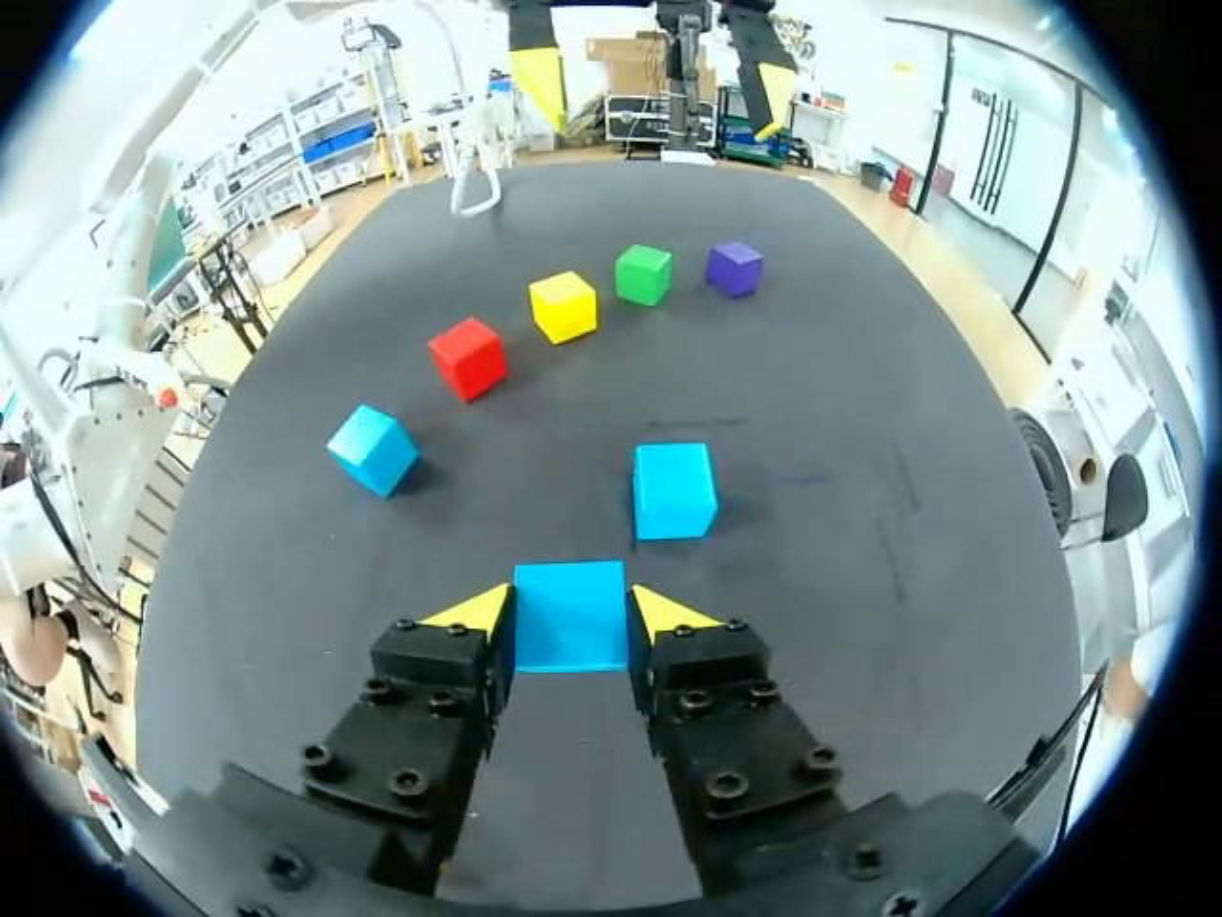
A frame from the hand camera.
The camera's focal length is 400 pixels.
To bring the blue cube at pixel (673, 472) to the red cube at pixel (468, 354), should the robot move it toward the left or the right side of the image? left
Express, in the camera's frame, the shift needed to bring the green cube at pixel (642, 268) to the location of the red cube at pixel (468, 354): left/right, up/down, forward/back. left: 4 inches, then down: 3 inches, then back: 2 inches
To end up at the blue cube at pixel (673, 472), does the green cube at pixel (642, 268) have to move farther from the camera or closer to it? closer
